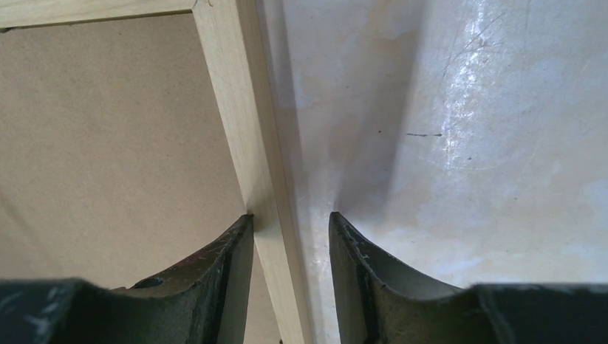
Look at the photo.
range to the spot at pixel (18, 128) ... 0.163m
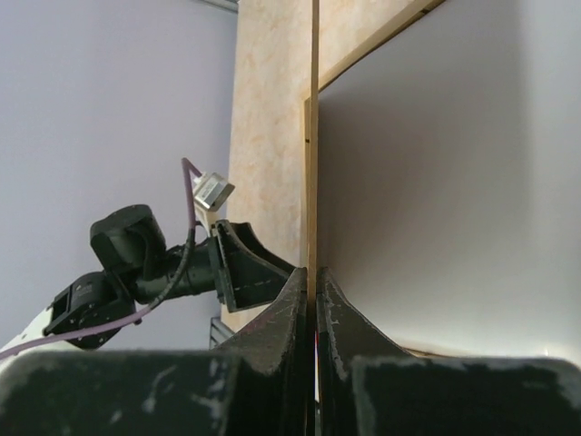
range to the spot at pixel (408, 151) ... 0.375m
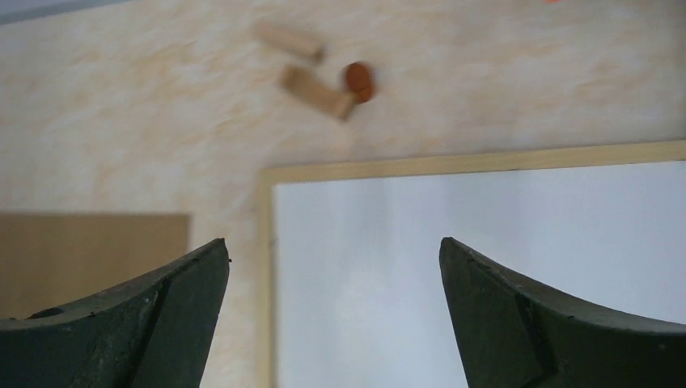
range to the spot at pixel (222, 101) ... 0.375m
